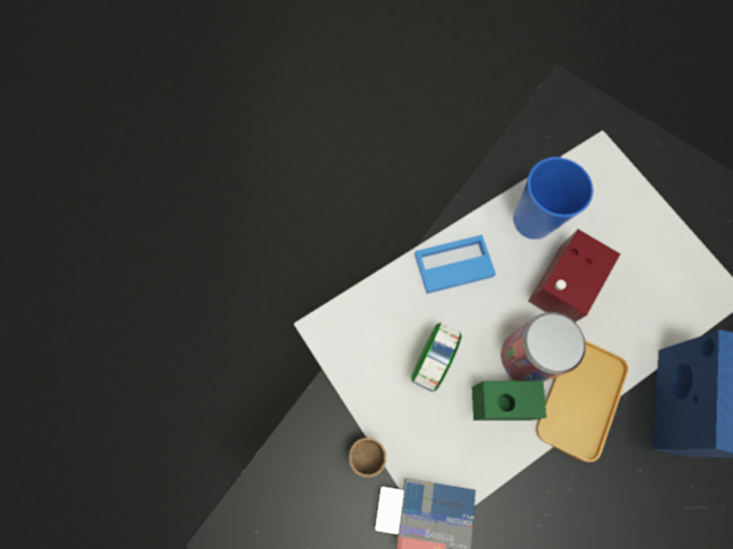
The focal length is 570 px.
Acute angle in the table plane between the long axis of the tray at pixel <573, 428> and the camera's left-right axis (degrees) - 64 degrees
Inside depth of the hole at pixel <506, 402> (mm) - 27 mm
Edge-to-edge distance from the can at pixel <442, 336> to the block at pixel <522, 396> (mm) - 44 mm
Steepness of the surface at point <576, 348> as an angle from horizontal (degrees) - 1 degree
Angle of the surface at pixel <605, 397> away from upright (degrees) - 90 degrees
